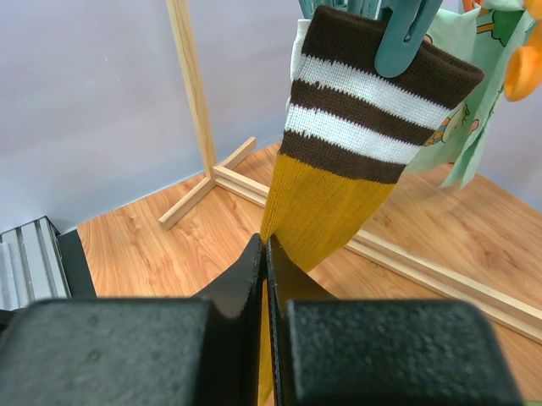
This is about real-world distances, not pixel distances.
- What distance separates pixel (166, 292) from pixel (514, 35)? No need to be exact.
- 54 centimetres
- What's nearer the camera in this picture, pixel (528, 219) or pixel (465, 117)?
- Pixel (465, 117)
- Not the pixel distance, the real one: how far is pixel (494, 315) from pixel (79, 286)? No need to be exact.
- 60 centimetres
